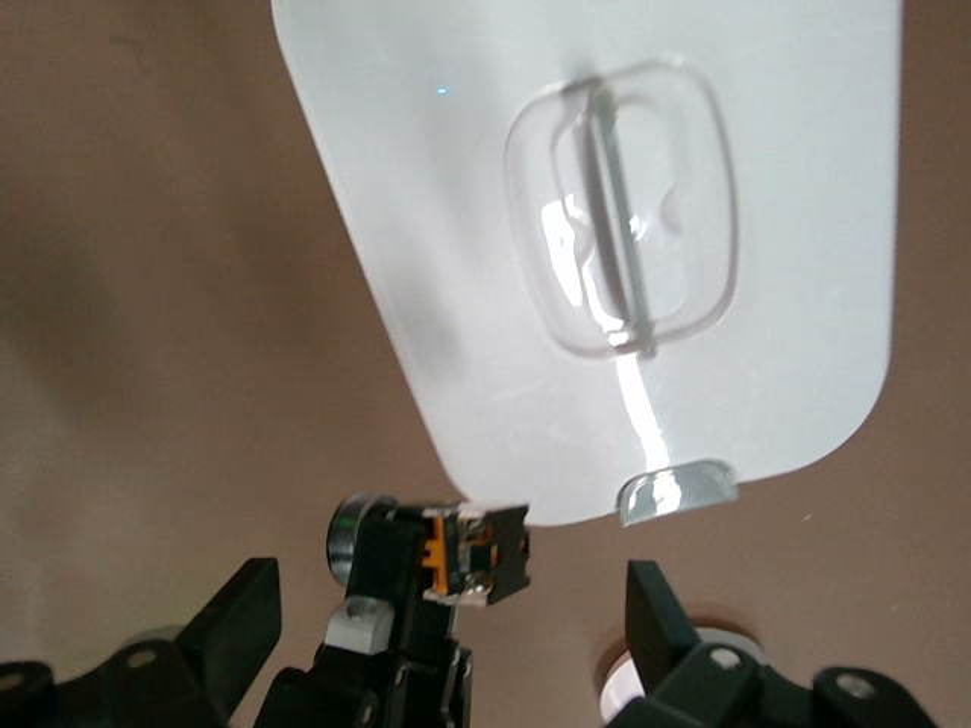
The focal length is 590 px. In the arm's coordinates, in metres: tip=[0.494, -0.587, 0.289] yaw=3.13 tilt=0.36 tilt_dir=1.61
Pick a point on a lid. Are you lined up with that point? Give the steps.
Lid: pixel (618, 211)
Where the gripper would land: (462, 372)
Offset right in the picture ~ 0.072 m
Offset up in the picture ~ 0.077 m
Picture right, in the arm's axes = (cos(yaw), sin(yaw)) = (cos(3.13), sin(3.13)) = (-1.000, 0.012)
Picture up, in the arm's axes = (-sin(yaw), cos(yaw)) = (-0.012, -1.000)
Move = offset right * picture right + offset up * picture up = 0.072 * (-1.000, 0.012) + 0.077 * (-0.012, -1.000) = (-0.073, -0.076) m
Goal = tip + move = (0.494, -0.587) + (-0.073, -0.076) = (0.421, -0.663) m
Distance to move = sqrt((-0.073)**2 + (-0.076)**2) = 0.105 m
Lined up (within 0.02 m)? 0.105 >= 0.02, so no
